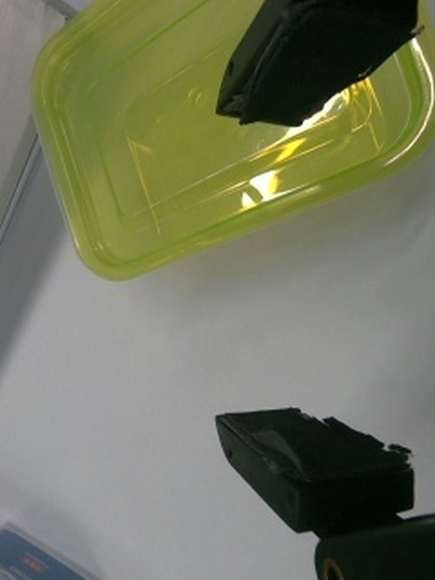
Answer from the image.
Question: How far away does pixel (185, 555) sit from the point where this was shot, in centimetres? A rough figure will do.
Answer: 23 cm

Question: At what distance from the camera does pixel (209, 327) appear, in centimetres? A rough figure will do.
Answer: 21 cm

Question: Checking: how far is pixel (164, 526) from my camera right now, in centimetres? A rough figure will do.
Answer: 24 cm

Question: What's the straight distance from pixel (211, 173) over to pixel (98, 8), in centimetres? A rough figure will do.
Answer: 8 cm

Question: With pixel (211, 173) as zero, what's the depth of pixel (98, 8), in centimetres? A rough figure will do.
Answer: -4 cm

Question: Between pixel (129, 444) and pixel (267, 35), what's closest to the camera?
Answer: pixel (267, 35)

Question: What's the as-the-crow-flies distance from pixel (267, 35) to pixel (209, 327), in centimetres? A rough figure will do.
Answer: 15 cm

